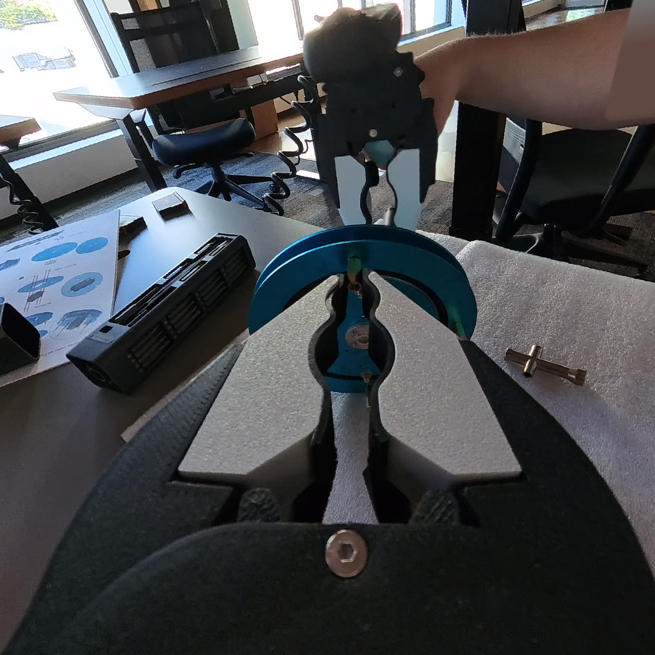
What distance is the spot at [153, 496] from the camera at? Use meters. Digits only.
0.066

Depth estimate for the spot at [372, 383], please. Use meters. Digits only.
0.212

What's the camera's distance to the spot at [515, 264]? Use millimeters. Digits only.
295

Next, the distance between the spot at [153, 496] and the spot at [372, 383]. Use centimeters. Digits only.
15.8

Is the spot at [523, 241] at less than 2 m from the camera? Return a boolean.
True

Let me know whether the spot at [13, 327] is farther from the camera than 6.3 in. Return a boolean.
True

